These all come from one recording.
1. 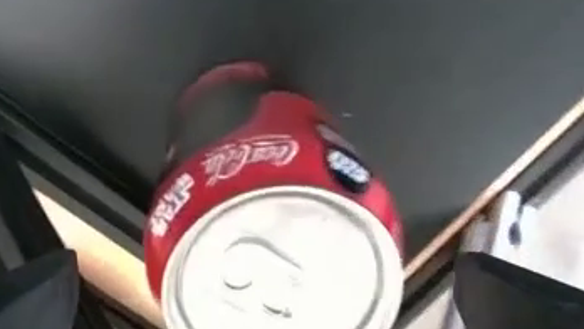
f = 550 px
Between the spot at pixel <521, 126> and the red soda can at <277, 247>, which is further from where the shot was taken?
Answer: The spot at pixel <521, 126> is further.
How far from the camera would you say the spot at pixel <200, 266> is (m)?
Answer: That's 0.140 m.
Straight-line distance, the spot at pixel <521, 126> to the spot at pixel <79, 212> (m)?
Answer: It comes to 0.206 m.
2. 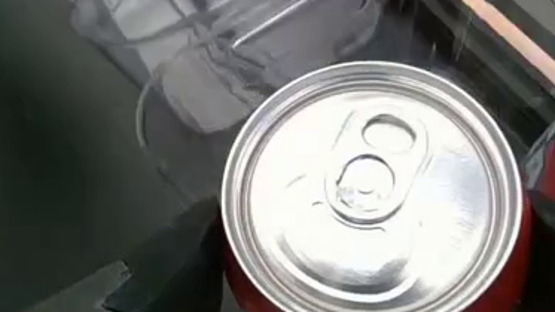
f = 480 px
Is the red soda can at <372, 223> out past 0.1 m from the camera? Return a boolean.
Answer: False
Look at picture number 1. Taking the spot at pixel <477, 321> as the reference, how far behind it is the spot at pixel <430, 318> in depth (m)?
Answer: 0.166 m farther.
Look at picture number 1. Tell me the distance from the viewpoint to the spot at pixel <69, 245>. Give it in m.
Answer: It's 0.249 m away.
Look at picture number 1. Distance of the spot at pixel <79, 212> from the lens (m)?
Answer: 0.235 m from the camera.
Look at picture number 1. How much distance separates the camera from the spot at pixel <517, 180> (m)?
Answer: It's about 0.273 m away.
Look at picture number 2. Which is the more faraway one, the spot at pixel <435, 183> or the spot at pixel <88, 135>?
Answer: Farther: the spot at pixel <88, 135>
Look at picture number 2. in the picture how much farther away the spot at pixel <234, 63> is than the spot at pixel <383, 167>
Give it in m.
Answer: It's 0.209 m deeper.
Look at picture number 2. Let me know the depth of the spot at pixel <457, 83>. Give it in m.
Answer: 0.277 m, roughly.
